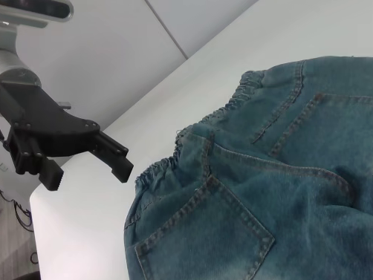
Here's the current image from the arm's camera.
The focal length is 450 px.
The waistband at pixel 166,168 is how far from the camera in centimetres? 57.6 cm
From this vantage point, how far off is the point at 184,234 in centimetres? 45.3 cm
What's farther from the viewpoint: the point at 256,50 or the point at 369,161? the point at 256,50
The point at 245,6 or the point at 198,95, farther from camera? the point at 245,6
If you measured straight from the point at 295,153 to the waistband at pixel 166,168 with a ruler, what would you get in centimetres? 17.9 cm
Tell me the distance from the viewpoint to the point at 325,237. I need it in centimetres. 33.2 cm
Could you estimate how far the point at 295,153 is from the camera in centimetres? 46.3 cm
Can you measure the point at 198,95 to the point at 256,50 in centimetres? 11.9 cm
